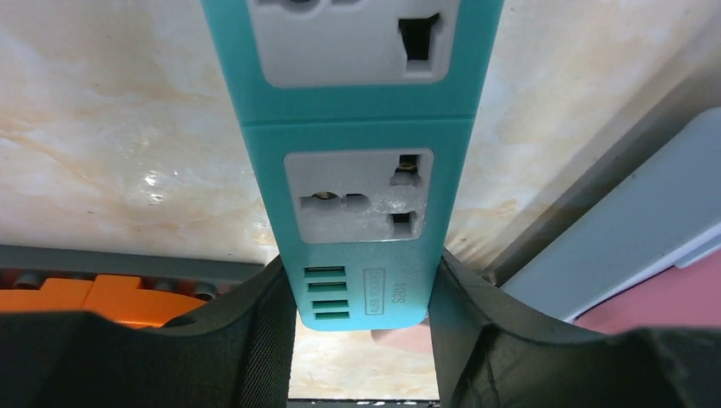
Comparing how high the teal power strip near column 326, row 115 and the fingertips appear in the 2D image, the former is higher.
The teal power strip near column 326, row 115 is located 3.3 inches from the end effector's fingertips.
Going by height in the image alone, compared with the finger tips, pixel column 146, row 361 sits lower.
